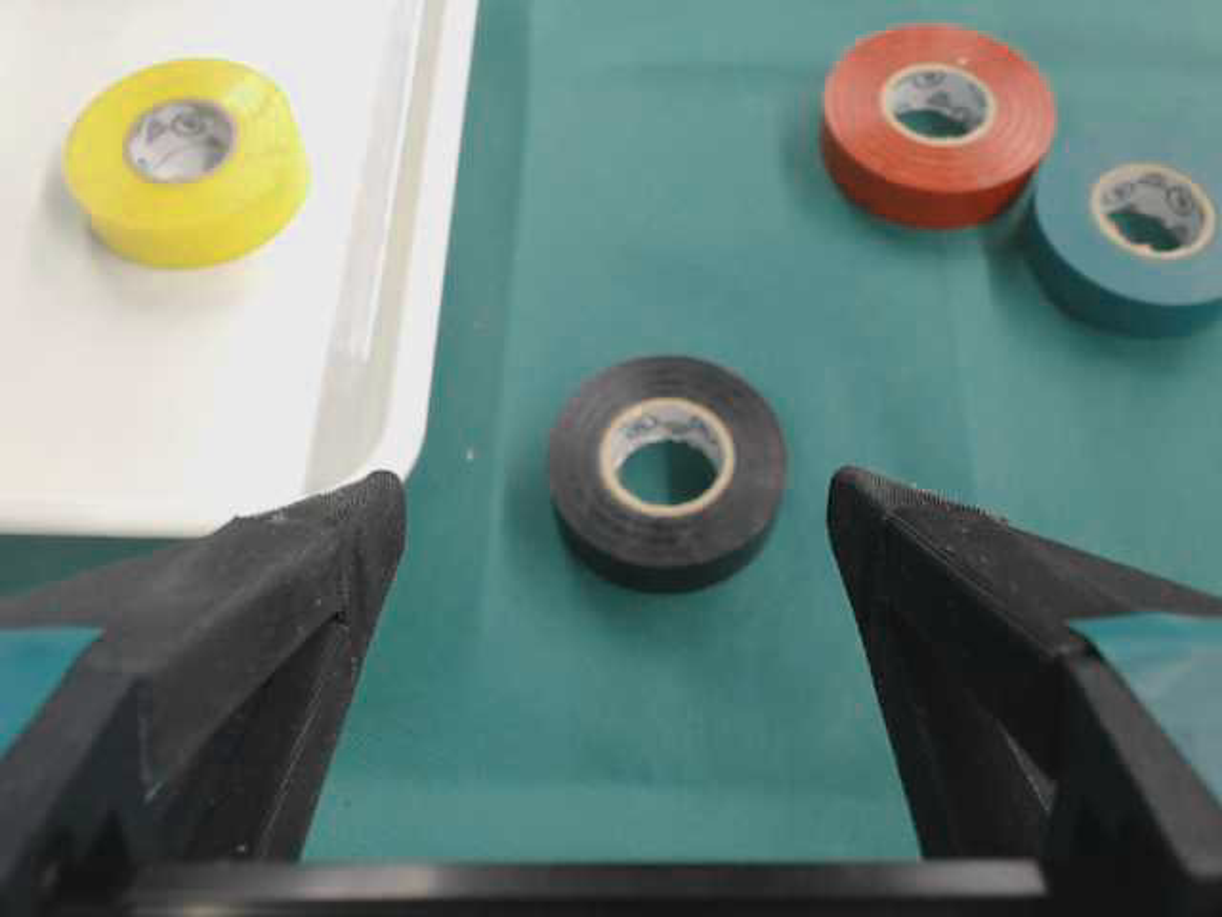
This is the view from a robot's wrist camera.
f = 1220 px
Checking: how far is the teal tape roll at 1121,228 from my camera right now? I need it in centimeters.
I'd estimate 39.1 cm.
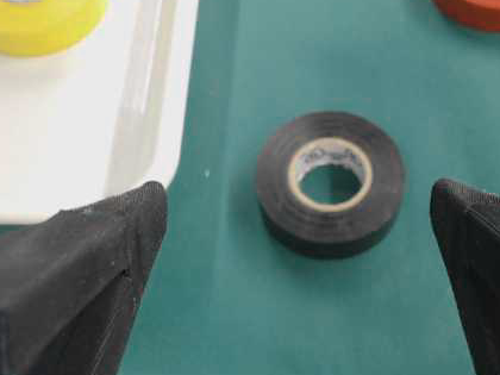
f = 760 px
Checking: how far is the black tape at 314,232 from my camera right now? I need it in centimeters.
I'd estimate 32.1 cm.
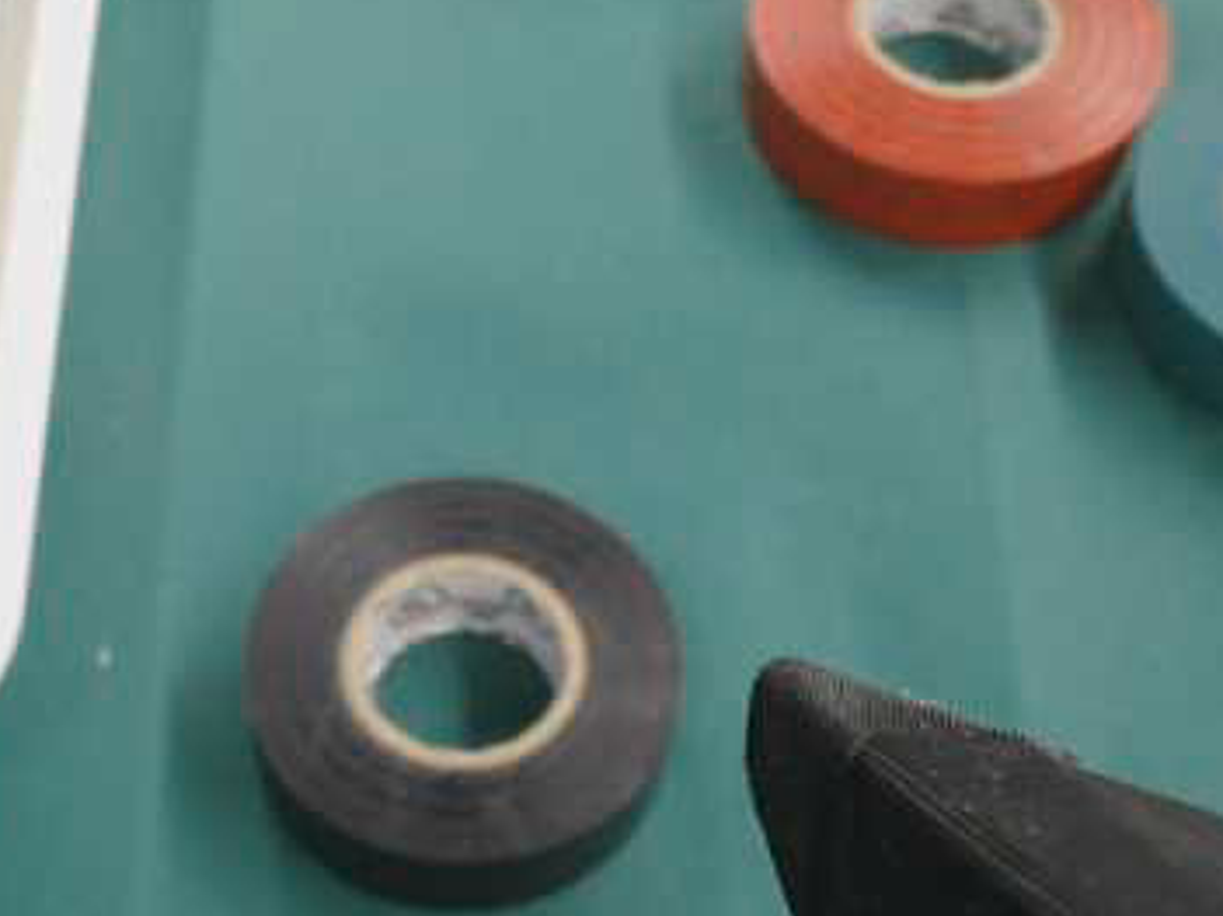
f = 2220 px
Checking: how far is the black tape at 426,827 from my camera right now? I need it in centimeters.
I'd estimate 32.2 cm.
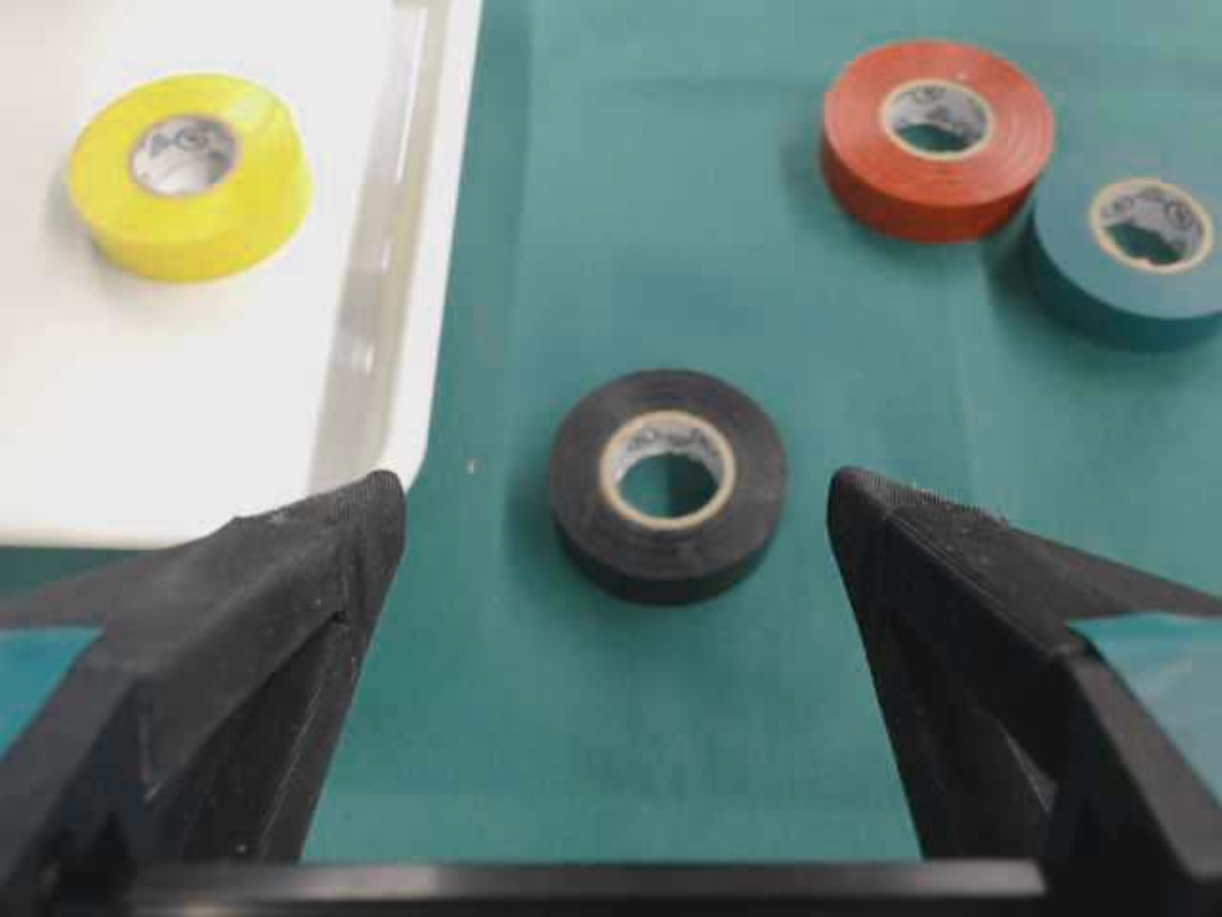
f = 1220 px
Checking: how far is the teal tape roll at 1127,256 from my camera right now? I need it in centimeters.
I'd estimate 37.0 cm.
